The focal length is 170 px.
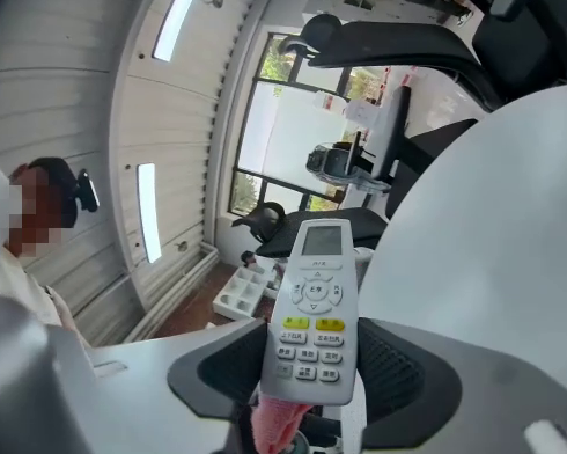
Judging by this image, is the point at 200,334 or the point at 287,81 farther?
the point at 287,81

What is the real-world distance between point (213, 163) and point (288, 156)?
1324 millimetres

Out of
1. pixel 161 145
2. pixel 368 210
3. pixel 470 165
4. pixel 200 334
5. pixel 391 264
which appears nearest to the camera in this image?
pixel 200 334

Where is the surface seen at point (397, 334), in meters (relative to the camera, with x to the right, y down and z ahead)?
(0.047, 0.046, 0.056)

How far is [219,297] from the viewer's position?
2937 millimetres

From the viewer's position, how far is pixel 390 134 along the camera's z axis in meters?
0.308

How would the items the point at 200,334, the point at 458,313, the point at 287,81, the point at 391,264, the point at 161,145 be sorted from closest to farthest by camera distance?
the point at 200,334, the point at 458,313, the point at 391,264, the point at 161,145, the point at 287,81

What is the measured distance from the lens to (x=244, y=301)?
2.975 meters

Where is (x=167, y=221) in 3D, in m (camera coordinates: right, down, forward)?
(-1.829, -0.093, 2.580)

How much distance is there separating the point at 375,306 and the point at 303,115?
9.951 feet

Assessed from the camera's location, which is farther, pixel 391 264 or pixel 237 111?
pixel 237 111

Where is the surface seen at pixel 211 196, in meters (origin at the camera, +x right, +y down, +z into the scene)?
(-1.372, -0.578, 3.266)

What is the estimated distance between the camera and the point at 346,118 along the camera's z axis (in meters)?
1.921

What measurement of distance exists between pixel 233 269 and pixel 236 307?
107.9cm

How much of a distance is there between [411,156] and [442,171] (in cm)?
19.4

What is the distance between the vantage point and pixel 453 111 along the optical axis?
0.893 m

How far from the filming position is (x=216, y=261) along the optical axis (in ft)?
12.413

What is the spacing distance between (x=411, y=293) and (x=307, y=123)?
3.019 meters

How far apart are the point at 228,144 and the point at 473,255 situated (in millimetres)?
3336

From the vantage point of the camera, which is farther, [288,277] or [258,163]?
[258,163]

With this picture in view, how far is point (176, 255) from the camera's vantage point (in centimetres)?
299.8

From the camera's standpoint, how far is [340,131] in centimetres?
250.5

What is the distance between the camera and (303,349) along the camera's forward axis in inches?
3.01
